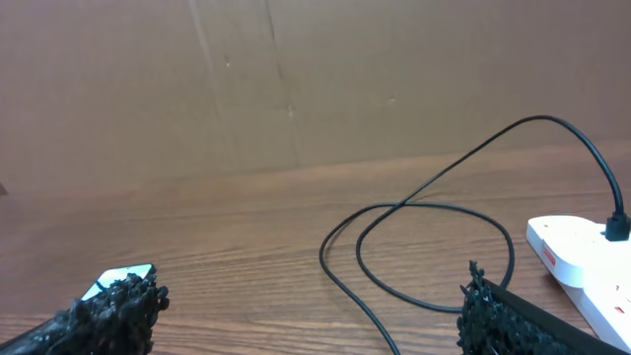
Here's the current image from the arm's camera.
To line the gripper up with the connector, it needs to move 24.0 cm to the right.
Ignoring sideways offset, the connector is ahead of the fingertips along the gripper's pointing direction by 14.2 cm.
